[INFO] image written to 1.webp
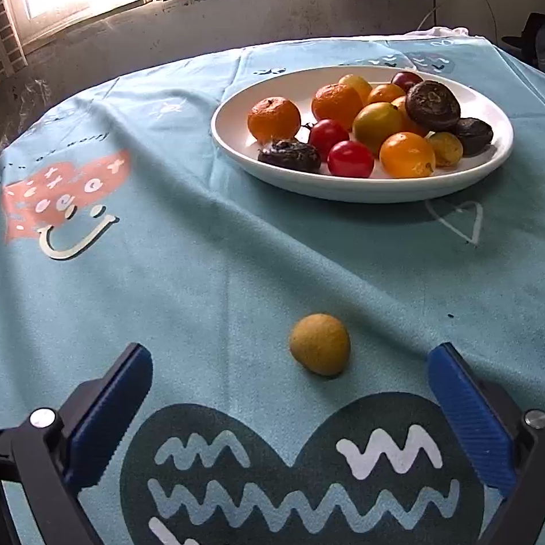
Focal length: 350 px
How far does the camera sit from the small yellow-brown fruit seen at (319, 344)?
0.143 m

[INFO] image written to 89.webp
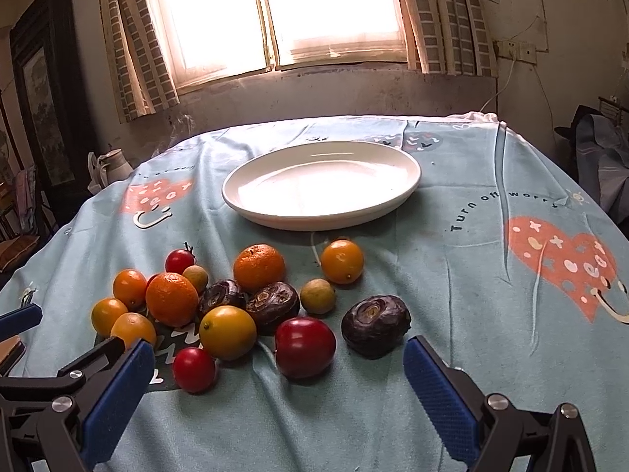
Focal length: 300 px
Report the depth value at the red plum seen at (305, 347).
0.170 m

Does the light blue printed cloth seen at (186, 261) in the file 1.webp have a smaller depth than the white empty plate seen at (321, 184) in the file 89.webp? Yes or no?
yes

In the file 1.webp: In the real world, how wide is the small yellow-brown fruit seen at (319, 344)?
0.028 m

